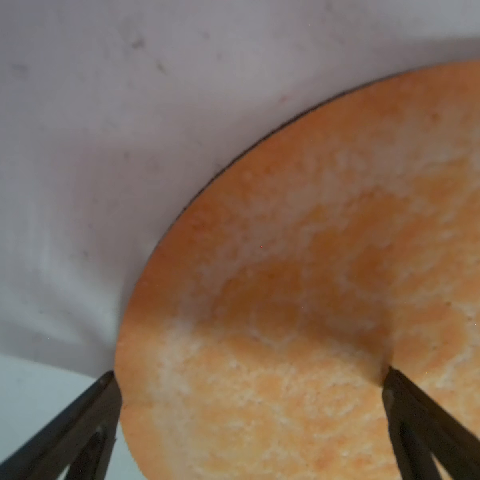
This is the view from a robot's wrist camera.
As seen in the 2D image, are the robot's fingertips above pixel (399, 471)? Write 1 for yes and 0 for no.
1.
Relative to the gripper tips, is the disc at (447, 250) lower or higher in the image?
The disc at (447, 250) is higher in the image.
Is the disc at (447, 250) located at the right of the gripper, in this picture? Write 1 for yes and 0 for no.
1
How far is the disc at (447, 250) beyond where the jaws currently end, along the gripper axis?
Roughly 0.7 cm ahead of the tips.
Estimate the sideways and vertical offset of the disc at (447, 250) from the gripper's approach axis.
The gripper should go 5.9 cm right and 4.9 cm up.
